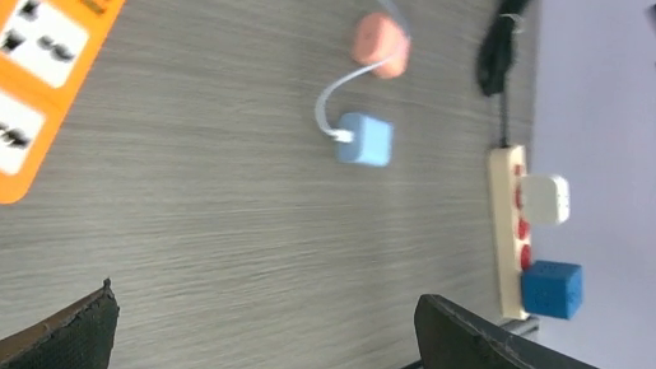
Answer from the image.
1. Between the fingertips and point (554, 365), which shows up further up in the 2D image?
the fingertips
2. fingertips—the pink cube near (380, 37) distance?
approximately 34.9cm
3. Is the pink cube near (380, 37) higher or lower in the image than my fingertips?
higher
